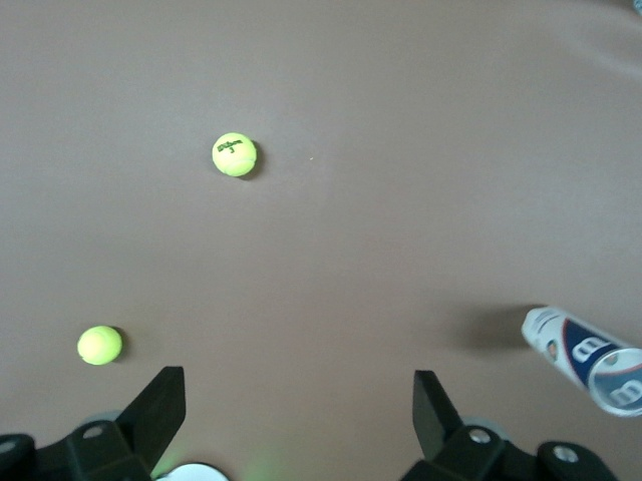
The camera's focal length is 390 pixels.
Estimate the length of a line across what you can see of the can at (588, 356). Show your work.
Real size ≈ 7.5 cm
Endpoints: (575, 383), (601, 330)
Apparent size = √((601 − 575)² + (383 − 330)²) = 59 px
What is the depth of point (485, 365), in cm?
64.5
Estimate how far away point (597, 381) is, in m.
0.436
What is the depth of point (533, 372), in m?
0.637
